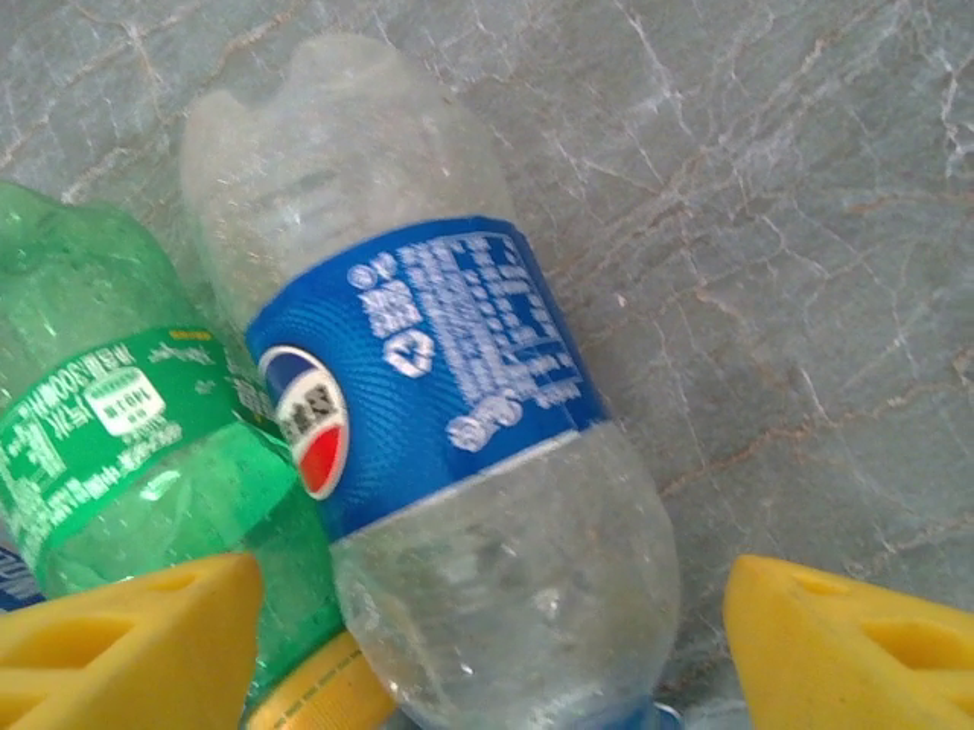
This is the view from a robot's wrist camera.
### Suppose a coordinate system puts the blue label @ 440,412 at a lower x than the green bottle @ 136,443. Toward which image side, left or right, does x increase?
left

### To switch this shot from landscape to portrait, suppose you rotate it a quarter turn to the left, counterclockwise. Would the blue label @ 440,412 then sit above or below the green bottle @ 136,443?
above

